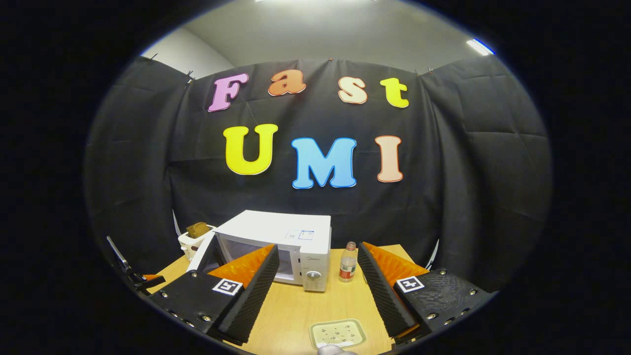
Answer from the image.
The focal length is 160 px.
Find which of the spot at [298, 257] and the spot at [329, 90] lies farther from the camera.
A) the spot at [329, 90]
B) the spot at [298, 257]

A

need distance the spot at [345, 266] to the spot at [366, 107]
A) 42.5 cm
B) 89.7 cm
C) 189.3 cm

B

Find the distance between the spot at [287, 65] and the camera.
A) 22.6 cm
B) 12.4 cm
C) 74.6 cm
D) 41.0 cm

C

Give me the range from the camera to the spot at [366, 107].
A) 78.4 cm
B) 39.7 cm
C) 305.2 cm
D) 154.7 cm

A

